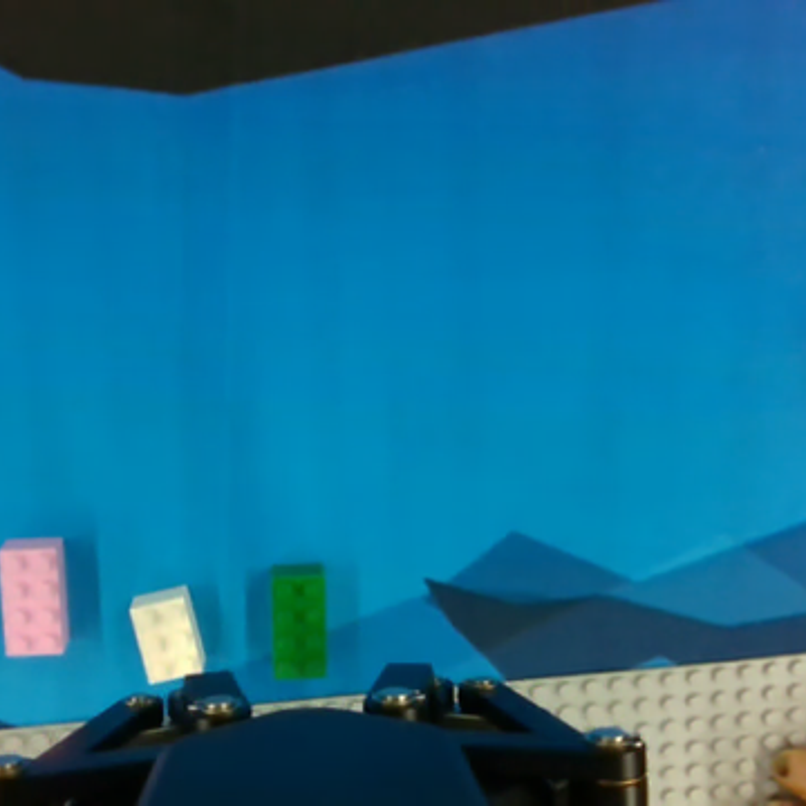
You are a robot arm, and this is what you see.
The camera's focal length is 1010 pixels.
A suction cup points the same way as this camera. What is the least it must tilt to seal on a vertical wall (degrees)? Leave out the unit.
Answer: 77
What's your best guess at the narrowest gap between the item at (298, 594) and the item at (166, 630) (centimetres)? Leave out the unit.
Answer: 2
